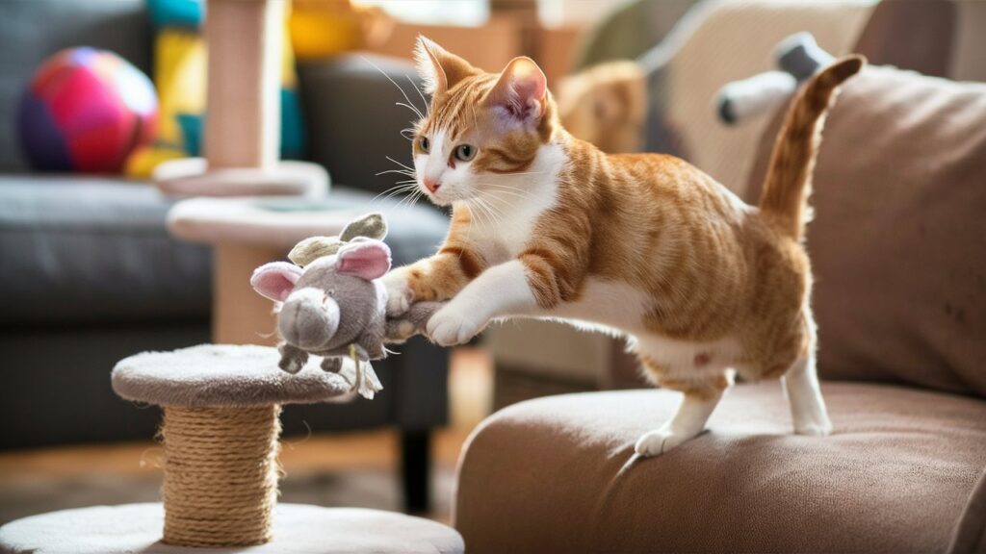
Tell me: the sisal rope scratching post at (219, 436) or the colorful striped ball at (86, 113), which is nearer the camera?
The sisal rope scratching post.
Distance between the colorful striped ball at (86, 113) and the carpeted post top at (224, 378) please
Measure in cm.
125.5 centimeters.
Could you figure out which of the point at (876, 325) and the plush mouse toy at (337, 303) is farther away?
The point at (876, 325).
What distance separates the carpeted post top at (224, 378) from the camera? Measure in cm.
154.1 centimeters.
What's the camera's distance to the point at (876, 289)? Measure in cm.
186.2 centimeters.
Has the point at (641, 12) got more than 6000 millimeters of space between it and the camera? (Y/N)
N.
